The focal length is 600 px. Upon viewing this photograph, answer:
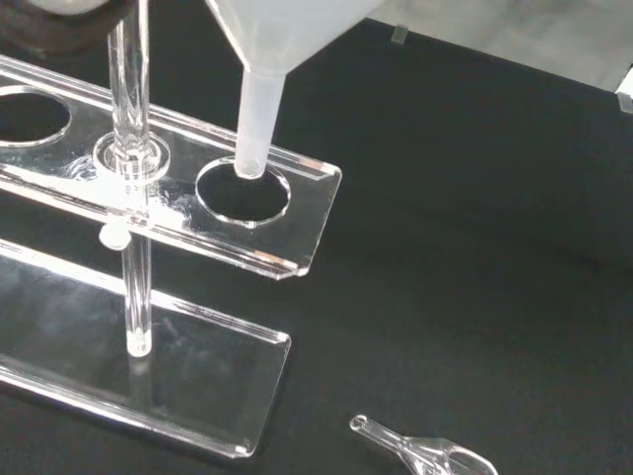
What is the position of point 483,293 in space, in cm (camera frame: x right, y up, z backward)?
(14.3, -4.8, -53.1)

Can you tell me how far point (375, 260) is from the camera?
53.0 cm

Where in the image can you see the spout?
(256,125)

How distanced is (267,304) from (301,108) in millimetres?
262

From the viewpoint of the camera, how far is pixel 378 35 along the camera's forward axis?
0.787 metres

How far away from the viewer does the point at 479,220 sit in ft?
1.946

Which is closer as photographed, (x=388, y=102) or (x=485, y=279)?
(x=485, y=279)

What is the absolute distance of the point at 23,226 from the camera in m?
0.480

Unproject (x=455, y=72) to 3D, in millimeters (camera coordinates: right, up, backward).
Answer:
(171, 209, -765)

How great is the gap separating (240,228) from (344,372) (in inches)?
8.37

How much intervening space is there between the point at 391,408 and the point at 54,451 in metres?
0.224

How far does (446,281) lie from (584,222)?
192mm

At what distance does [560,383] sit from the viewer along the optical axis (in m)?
0.486

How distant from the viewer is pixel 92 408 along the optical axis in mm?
397

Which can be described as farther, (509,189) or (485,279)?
(509,189)

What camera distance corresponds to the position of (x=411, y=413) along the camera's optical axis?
17.36 inches

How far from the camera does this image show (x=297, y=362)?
448mm

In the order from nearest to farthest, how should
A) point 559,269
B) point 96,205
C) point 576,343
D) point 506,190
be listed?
point 96,205
point 576,343
point 559,269
point 506,190
